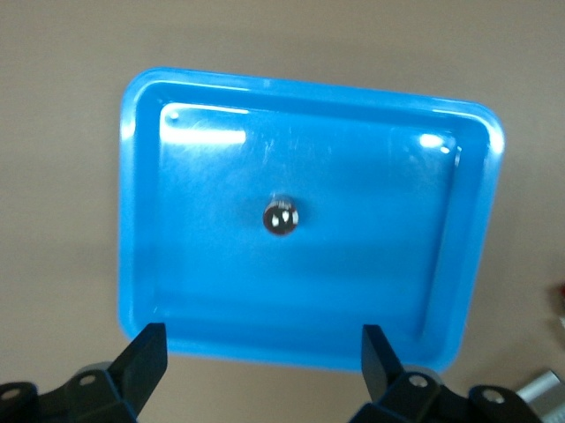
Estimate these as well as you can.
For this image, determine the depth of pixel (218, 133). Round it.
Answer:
About 32 centimeters.
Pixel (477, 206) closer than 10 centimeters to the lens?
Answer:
No.
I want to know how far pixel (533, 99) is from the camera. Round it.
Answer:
About 32 centimeters.
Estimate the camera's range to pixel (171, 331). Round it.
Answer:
About 34 centimeters.
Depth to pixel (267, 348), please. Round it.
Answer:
About 34 centimeters.
